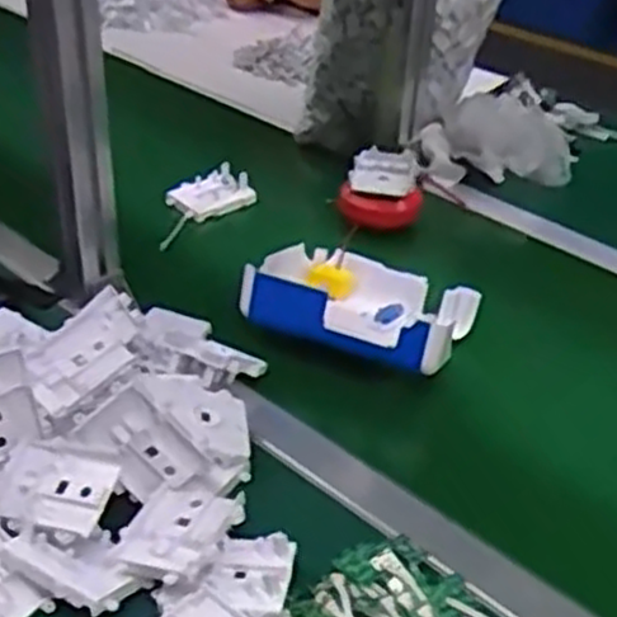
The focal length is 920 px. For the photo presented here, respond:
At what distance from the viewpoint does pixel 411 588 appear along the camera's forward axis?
0.580 metres

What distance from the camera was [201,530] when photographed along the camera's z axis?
0.590 metres

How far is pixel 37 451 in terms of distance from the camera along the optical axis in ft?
2.014

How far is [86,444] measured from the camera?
0.612 metres

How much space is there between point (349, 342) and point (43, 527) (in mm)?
310

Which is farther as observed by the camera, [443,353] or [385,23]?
[385,23]

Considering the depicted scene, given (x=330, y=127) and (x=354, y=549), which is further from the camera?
(x=330, y=127)

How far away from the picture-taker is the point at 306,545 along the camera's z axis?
603mm

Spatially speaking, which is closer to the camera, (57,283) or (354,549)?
(354,549)

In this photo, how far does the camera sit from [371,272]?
0.859 meters

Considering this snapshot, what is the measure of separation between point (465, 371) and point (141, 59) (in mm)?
821

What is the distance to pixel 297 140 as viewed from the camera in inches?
43.91

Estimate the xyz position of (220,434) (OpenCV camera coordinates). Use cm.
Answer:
(-6.5, 9.4, 67.5)

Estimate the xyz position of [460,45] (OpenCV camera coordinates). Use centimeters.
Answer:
(16.7, -29.0, 103.6)

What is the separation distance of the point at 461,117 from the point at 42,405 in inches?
25.73

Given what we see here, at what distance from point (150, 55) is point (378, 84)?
470mm

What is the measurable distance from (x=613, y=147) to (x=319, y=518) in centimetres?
72.7

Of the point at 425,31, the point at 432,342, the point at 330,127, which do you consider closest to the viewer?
the point at 432,342

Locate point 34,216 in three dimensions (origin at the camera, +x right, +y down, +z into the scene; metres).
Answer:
(-0.265, -0.089, 0.889)

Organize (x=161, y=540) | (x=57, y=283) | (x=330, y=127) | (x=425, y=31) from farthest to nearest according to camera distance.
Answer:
(x=330, y=127)
(x=425, y=31)
(x=57, y=283)
(x=161, y=540)

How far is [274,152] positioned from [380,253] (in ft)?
0.839

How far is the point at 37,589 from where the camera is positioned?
0.562 m

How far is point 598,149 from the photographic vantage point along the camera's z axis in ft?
3.741
